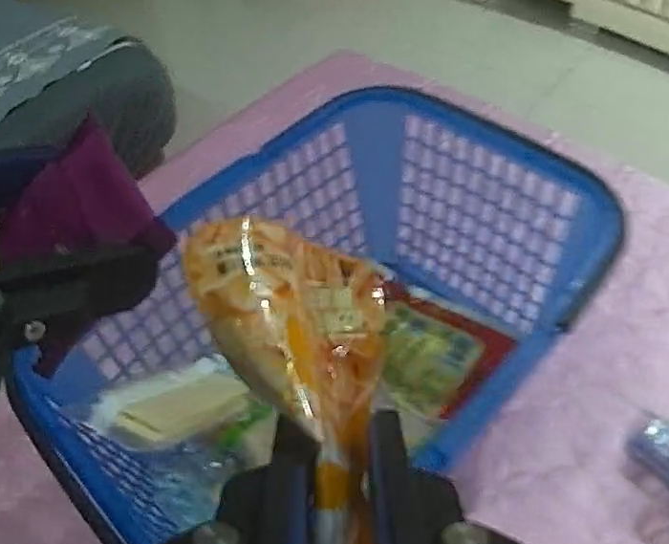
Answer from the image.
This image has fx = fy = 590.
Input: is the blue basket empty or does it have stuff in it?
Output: it has stuff in it
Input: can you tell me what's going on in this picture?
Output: a gripper is holding a shiny orange packet over a blue plastic basket with a few other packets in it, all on a pink quilted surface.
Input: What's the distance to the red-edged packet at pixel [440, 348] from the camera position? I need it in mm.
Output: 331 millimetres
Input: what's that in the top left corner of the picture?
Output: it looks like part of something dark grey and cushiony, with a lighter patterned cloth on top.
